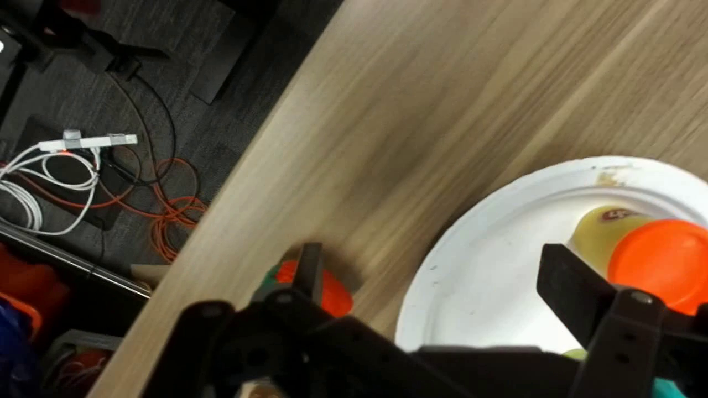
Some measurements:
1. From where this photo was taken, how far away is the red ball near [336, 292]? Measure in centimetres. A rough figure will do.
21 cm
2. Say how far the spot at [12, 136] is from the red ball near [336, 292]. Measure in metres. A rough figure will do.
1.49 m
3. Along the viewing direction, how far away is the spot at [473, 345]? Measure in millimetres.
259 mm
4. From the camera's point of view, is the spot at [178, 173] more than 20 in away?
yep
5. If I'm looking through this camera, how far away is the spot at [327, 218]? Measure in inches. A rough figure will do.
9 in
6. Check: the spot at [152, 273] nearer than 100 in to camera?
yep
